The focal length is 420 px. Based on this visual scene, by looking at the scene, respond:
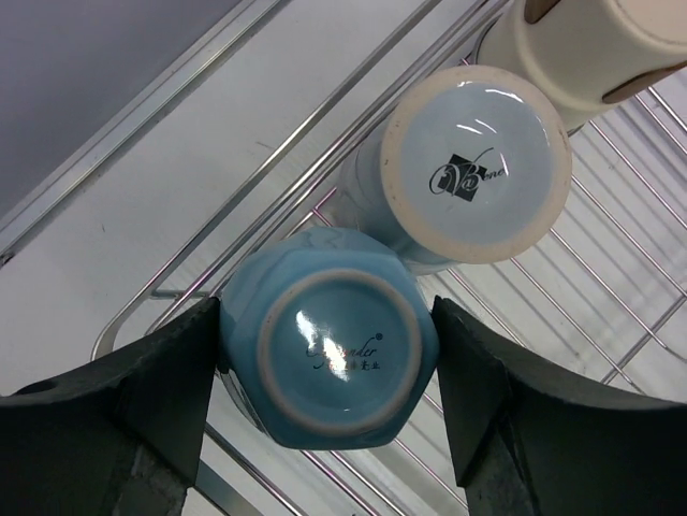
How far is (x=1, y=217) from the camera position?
0.249m

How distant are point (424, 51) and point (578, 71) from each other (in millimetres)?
107

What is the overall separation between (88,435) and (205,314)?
0.197 feet

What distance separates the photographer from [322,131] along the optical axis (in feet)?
0.817

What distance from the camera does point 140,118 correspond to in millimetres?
247

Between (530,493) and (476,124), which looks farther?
(476,124)

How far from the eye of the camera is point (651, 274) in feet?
0.902

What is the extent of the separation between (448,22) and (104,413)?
27.1 cm

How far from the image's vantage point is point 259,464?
0.825ft

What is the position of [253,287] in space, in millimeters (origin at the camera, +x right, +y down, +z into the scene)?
(-29, 8, 124)

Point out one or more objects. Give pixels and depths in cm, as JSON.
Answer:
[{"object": "paler blue cup", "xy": [472, 161], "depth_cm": 14.1}, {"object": "light blue cup", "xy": [333, 344], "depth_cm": 11.8}, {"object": "beige tumbler", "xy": [589, 43], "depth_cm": 16.1}]

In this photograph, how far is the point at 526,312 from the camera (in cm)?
26.7

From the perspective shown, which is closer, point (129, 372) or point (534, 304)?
point (129, 372)

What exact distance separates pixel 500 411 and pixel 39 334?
0.850ft

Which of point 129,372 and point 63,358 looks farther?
point 63,358

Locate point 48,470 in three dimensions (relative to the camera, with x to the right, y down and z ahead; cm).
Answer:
(-4.7, 3.3, 6.5)

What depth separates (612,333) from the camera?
273 mm

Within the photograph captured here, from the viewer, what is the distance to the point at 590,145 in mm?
269
